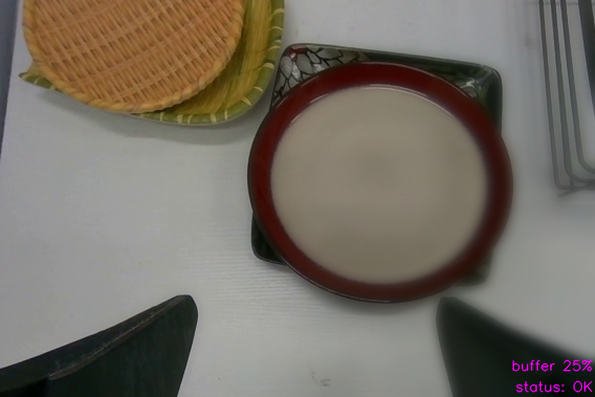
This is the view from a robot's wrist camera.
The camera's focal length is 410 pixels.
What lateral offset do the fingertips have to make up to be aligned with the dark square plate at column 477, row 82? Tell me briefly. Just about 126 mm to the right.
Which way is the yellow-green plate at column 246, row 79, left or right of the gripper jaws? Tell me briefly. Hmm, left.
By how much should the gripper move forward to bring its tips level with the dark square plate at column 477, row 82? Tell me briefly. Around 248 mm forward.
